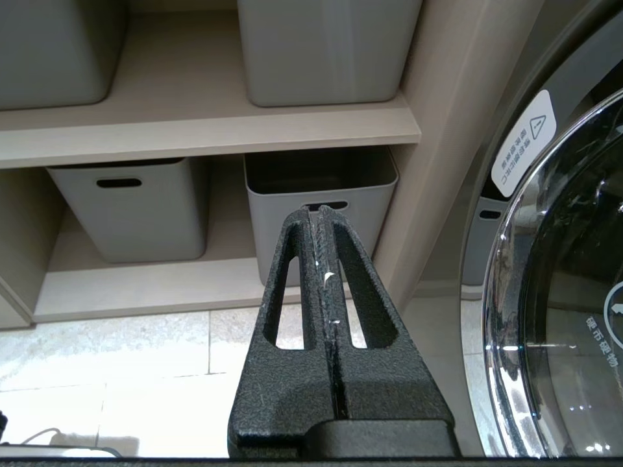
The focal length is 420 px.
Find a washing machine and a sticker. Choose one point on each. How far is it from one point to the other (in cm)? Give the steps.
Washing machine: pixel (577, 270), depth ≈ 37.2 cm
Sticker: pixel (533, 130), depth ≈ 33.7 cm
Difference across the image ≈ 13.1 cm
Depth difference = 37.2 - 33.7 = 3.5 cm
Straight-line distance = sqrt(difference across the image^2 + depth difference^2) = sqrt(13.1^2 + 3.5^2) = 13.6 cm
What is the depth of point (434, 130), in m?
0.533
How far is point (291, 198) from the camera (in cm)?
65.7
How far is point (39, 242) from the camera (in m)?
0.890
